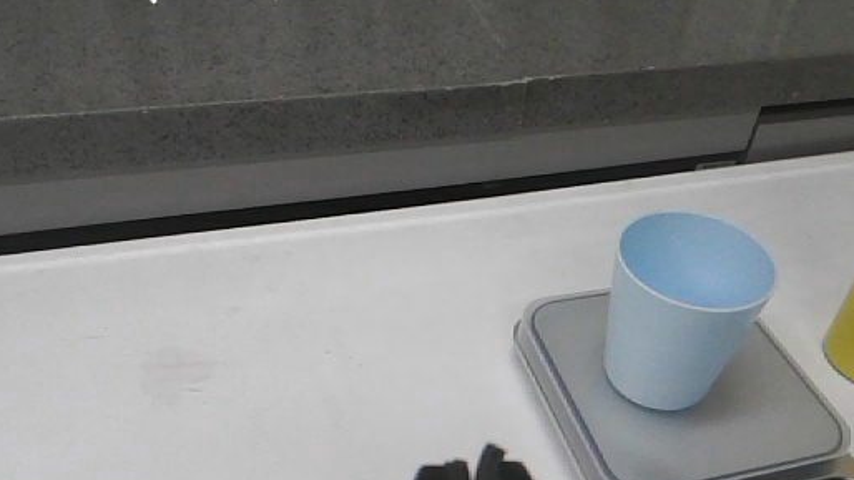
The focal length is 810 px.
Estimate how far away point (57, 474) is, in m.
0.408
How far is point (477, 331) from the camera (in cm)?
51.0
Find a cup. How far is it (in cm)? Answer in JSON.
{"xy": [692, 274], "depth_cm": 41.9}
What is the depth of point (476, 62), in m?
0.563
